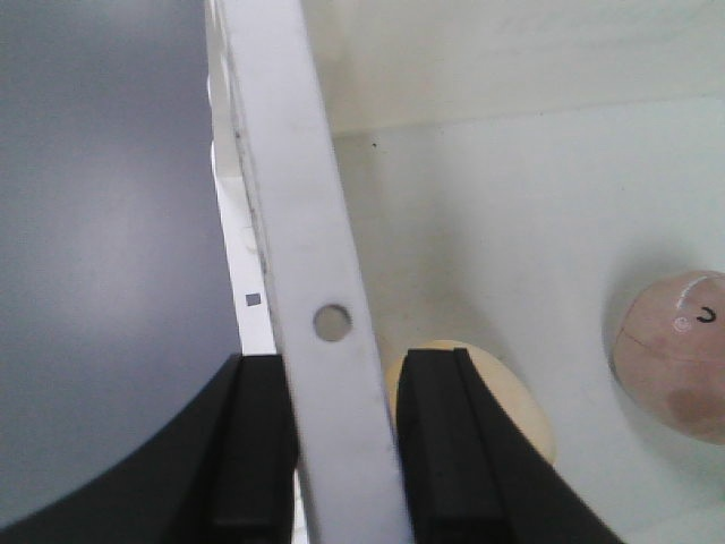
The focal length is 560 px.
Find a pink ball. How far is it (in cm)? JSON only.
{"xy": [671, 340], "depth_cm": 28.8}
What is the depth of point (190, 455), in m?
0.076
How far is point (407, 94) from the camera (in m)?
0.299
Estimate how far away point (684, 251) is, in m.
0.367
